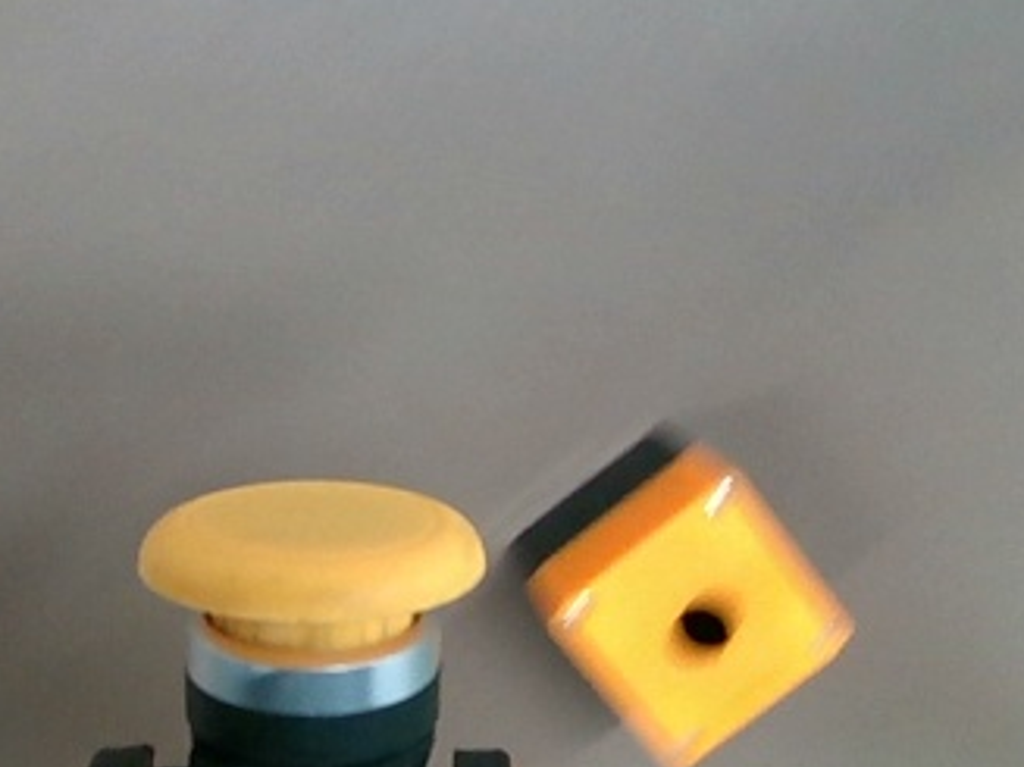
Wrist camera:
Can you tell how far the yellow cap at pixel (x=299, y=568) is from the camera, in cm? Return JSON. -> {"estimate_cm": 13}
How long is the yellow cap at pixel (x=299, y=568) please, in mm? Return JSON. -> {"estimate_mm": 39}
